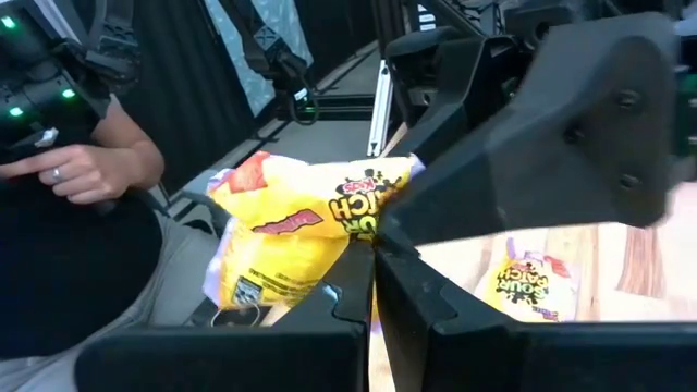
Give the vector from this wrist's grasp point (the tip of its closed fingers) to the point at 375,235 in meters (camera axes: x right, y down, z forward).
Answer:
(-0.003, -0.007, -0.013)

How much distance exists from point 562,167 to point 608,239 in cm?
28.8

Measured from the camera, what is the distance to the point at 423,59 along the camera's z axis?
0.17m

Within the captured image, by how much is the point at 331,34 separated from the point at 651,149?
11.380 feet

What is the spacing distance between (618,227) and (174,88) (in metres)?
2.63

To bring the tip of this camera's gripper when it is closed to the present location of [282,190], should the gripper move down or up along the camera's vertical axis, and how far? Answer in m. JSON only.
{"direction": "up", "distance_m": 0.019}

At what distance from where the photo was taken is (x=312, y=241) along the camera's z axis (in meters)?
0.10

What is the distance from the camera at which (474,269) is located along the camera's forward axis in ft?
1.10

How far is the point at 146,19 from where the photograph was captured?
2.25m

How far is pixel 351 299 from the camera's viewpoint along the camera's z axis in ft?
0.21

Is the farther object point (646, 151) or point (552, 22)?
point (552, 22)

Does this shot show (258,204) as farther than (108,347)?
Yes

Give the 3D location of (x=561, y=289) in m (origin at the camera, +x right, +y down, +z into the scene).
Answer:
(0.174, 0.077, 0.285)

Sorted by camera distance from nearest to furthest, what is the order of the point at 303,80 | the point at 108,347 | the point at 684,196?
the point at 108,347 < the point at 684,196 < the point at 303,80

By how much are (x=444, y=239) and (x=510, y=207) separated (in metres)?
0.02

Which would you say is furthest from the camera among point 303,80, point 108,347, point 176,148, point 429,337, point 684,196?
point 176,148

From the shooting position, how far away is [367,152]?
0.56 m

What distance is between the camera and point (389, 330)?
89mm

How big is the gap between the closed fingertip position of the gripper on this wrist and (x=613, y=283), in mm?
281

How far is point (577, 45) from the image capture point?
0.09 m

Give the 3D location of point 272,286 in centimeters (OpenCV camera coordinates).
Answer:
(-2.1, 2.6, 10.0)

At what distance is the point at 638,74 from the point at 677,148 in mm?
24

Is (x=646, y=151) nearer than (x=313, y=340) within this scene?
No

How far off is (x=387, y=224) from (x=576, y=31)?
7.1 centimetres

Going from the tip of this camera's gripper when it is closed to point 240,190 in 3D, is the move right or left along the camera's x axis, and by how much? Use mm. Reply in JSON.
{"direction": "left", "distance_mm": 42}

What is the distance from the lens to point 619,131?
90 millimetres

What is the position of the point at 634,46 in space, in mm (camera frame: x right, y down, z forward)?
(65, -33, 79)
